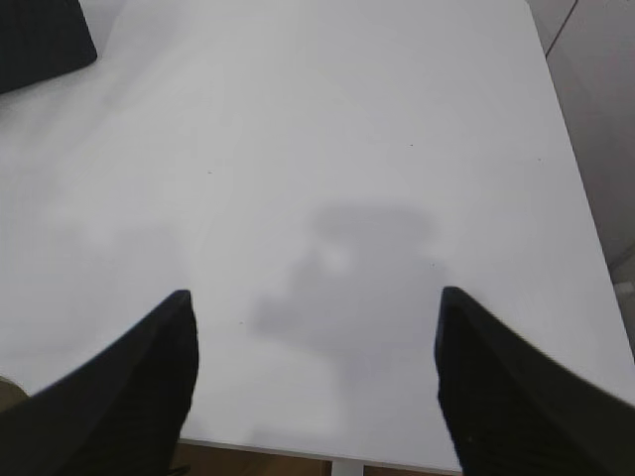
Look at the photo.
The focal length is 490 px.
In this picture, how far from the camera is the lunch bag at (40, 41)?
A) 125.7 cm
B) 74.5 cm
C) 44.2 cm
C
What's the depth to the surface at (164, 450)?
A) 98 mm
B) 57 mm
A
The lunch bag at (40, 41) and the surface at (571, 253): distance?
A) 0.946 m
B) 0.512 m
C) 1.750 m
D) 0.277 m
B
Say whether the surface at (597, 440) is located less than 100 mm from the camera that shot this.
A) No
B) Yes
B
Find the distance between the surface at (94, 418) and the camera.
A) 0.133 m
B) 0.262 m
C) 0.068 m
C
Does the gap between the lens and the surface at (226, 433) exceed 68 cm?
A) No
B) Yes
A
